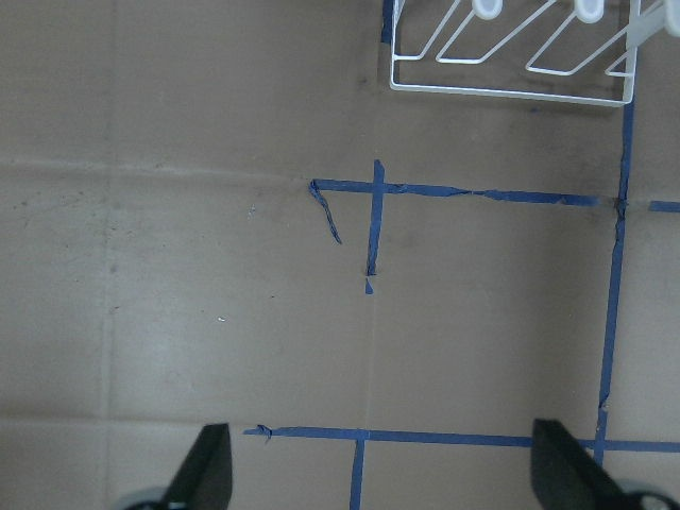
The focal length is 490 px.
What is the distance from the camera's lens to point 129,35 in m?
0.453

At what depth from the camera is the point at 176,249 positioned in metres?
0.466

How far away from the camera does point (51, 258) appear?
462 mm

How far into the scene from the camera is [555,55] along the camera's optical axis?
468 millimetres

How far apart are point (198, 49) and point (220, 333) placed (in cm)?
26.6

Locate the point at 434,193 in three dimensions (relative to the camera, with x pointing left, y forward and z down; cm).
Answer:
(-8.8, 47.2, -5.8)

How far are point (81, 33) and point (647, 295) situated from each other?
1.945ft

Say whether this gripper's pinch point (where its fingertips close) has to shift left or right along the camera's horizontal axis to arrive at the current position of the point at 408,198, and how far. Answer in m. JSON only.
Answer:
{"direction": "right", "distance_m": 0.051}

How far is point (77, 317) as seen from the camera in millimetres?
466

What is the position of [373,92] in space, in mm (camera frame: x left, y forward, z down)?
(-29, 465, -152)

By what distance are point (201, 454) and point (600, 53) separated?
0.505 m

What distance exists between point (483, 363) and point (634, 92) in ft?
0.979

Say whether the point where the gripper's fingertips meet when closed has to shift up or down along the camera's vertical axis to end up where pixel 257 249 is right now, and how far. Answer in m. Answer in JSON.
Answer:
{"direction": "up", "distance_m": 0.063}

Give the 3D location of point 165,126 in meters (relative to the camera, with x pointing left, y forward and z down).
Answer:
(0.165, 0.459, -0.119)

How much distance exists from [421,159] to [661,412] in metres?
0.348

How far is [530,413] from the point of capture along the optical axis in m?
0.486

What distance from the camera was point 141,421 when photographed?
47.4 centimetres

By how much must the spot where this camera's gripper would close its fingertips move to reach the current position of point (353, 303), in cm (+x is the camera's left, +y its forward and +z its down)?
(0.1, 31.5, -1.1)

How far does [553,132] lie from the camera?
47.3cm

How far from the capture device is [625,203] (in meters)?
0.478

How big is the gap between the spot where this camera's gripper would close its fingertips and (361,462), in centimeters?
35.5

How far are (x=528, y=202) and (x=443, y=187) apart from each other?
0.275 ft
